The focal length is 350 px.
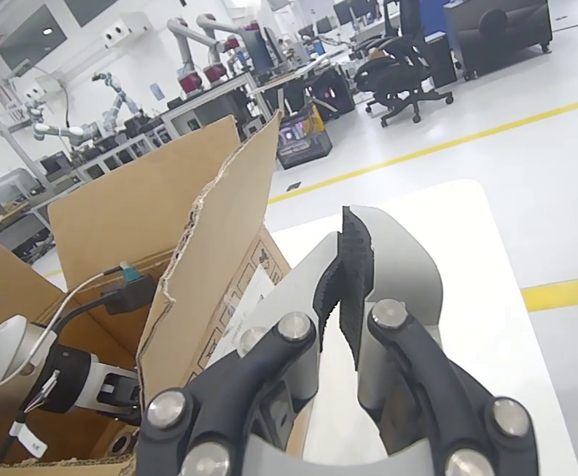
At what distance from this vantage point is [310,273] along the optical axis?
11.0 cm

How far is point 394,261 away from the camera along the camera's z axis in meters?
0.101

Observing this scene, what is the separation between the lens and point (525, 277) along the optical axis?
105.0 centimetres

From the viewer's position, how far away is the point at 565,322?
33.91 inches

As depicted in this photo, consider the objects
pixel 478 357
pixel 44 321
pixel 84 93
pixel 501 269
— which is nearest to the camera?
pixel 478 357

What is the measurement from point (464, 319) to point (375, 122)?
3.013m

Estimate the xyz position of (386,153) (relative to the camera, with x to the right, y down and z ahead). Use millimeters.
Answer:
(673, -600, 2428)

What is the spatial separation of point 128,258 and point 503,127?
7.212ft

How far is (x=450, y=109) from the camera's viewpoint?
2.519 metres

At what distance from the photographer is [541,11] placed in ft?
8.497

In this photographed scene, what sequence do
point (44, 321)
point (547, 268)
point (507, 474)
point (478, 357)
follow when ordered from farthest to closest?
point (547, 268) → point (44, 321) → point (478, 357) → point (507, 474)

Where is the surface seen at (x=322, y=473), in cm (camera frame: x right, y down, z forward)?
(0.5, 4.1, 6.0)

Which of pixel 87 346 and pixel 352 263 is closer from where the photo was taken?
pixel 352 263

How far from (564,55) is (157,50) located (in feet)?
15.784

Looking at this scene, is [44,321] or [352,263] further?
[44,321]

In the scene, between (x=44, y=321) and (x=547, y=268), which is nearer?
(x=44, y=321)

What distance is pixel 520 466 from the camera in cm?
5.6

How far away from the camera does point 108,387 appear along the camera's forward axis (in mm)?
344

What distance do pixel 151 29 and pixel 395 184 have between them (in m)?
4.477

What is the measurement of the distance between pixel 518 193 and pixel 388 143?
128.5 centimetres

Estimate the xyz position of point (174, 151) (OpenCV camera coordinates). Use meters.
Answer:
(-0.131, -0.098, 0.419)

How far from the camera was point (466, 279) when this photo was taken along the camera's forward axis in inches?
14.87

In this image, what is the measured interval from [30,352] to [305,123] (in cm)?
294.1
